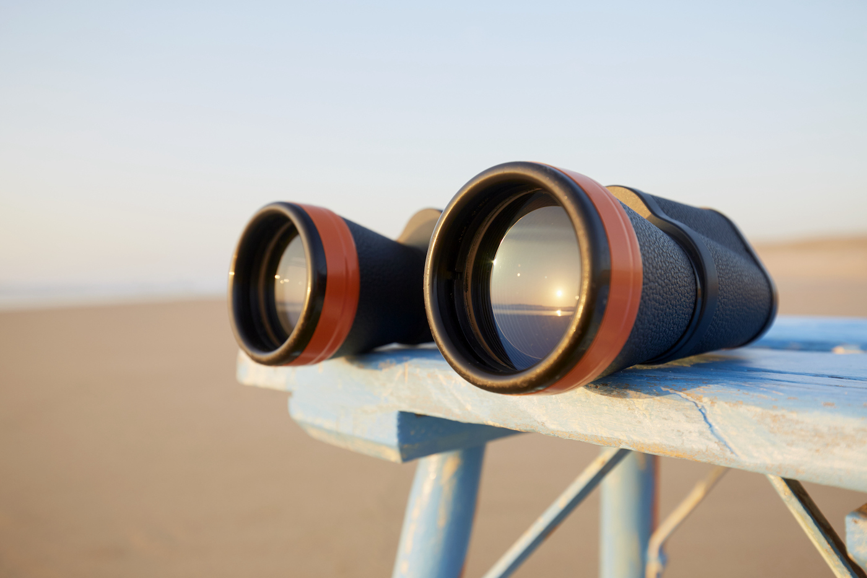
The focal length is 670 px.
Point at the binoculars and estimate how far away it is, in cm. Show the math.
Position in the image: (506, 284)
Edge pixels: (229, 284), (771, 279)
Apparent size = sqrt((771 - 229)^2 + (284 - 279)^2) = 542 px
Actual size ≈ 16.7 cm
Distance from the camera = focal length * actual size / apparent size = 670 * 16.7 / 542 = 20.6 cm
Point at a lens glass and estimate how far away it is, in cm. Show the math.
Position in the image: (535, 285)
Edge pixels: (522, 368), (547, 207)
Apparent size = sqrt((547 - 522)^2 + (368 - 207)^2) = 163 px
Actual size ≈ 5.0 cm
Distance from the camera = focal length * actual size / apparent size = 670 * 5.0 / 163 = 20.6 cm
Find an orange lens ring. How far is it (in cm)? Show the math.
Position in the image: (617, 288)
Edge pixels: (592, 380), (617, 199)
Apparent size = sqrt((617 - 592)^2 + (380 - 199)^2) = 183 px
Actual size ≈ 4.5 cm
Distance from the camera = focal length * actual size / apparent size = 670 * 4.5 / 183 = 16.5 cm
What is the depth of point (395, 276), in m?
0.27
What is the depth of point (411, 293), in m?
0.28
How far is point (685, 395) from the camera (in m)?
0.18
